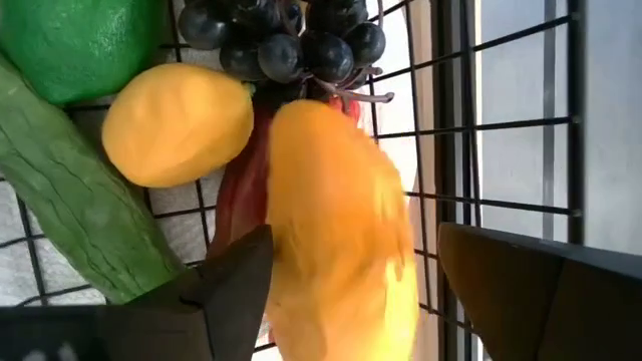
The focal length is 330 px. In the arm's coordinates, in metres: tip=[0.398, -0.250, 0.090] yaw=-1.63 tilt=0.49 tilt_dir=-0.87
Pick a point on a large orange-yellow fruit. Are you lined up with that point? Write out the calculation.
Large orange-yellow fruit: pixel (341, 231)
Where the gripper would land: (359, 237)
Error right in the picture ≈ -0.008 m
Error up in the picture ≈ 0.003 m
Picture right, in the arm's axes = (cos(yaw), sin(yaw)) = (cos(-1.63), sin(-1.63)) = (-0.059, -0.998)
Picture up, in the arm's axes = (-sin(yaw), cos(yaw)) = (0.998, -0.059)
Move = error right · picture right + error up · picture up = -0.008 · (-0.059, -0.998) + 0.003 · (0.998, -0.059) = (0.003, 0.008) m
New position = tip + move = (0.398, -0.250) + (0.003, 0.008) = (0.401, -0.242) m
Distance to move = √(0.003² + 0.008²) = 0.009 m
Lined up (within 0.02 m)? 0.009 < 0.02, so yes
